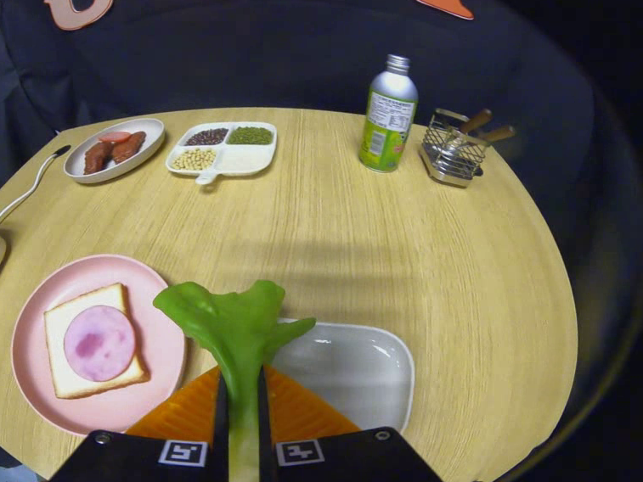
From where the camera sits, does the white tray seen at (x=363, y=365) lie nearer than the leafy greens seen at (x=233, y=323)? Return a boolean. False
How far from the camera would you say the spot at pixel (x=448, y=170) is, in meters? 0.377 m
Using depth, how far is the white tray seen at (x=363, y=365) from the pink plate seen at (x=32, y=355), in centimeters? 32.5 cm
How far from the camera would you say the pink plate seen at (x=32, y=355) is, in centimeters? 13.8 cm
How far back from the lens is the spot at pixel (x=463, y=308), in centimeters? 26.7 cm
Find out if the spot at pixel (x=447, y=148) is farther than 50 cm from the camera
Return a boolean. False
